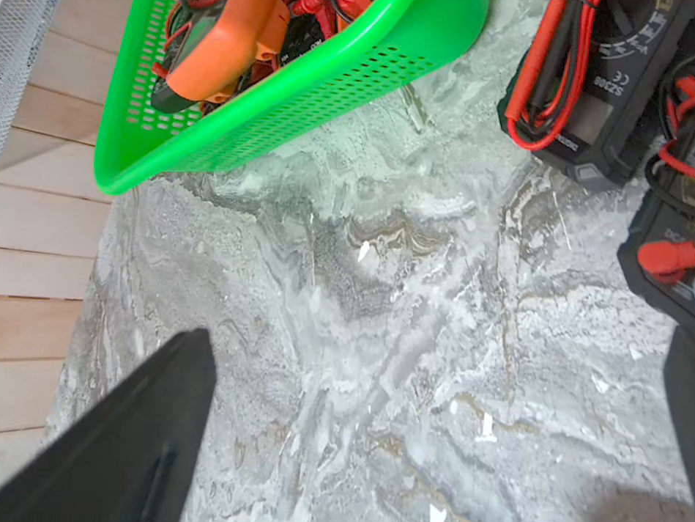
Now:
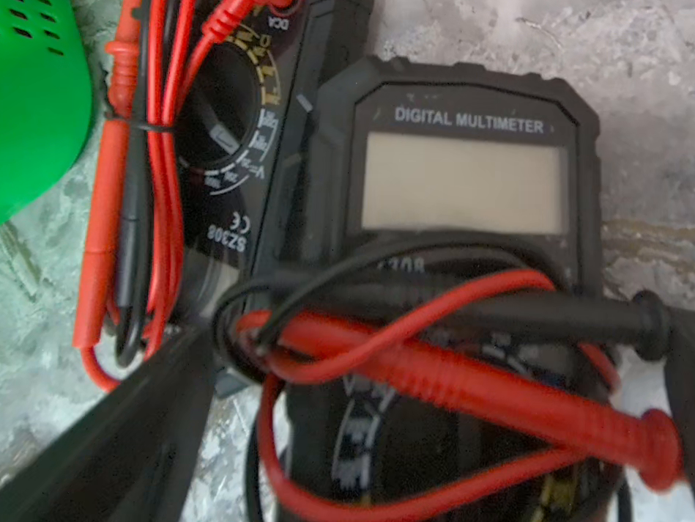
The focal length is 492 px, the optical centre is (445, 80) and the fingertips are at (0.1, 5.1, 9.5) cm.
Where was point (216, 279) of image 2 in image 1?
[594, 110]
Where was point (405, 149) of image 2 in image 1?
out of view
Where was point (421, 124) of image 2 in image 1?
out of view
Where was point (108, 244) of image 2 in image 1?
[538, 66]
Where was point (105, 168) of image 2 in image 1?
[546, 22]
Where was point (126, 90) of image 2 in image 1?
out of view
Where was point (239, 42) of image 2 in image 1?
out of view
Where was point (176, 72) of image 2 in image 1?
out of view
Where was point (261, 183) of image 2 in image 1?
[644, 56]
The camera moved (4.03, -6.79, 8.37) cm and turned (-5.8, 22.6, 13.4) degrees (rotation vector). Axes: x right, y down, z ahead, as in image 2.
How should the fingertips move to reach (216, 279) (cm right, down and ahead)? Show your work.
Same point in image 1: (594, 110)
Lens distortion: small
With the camera's turn undone = (594, 110) rotated by (5.8, -22.6, -13.4) degrees = (394, 48)
Disparity in y = 48 − 279 = -231 px
Pixels from centre = 48 − 80 = -32 px
Depth = (focal length × move down − pixels from centre × move ahead) ÷ disparity = (492 × (-6.79) − (-32) × 8.37) ÷ (-231) = (-3340.68 − (-267.84)) ÷ (-231) = -3072.84 ÷ (-231) = 13.3 cm
Right of the camera ≈ -6.2 cm
Down from the camera ≈ 5.0 cm
Offset = (right, down, depth) − fingertips = (-6.2, 5.0, 13.3) − (0.1, 5.1, 9.5) = (-6.3, -0.1, 3.8) cm
Between the fingers? no
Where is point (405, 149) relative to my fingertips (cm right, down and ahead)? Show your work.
Same point in image 1: out of view, so can't triangulate
Depth by eye ≈ 10.3 cm
Right of the camera = (x − centre x) × depth ÷ focal length = (405 − 445) × 10.3 ÷ 492 = -0.8 cm
Down from the camera = (y − centre y) × depth ÷ focal length = (149 − 80) × 10.3 ÷ 492 = 1.4 cm
Offset = (right, down, depth) − fingertips = (-0.8, 1.4, 10.3) − (0.1, 5.1, 9.5) = (-0.9, -3.7, 0.8) cm
Between the fingers? no
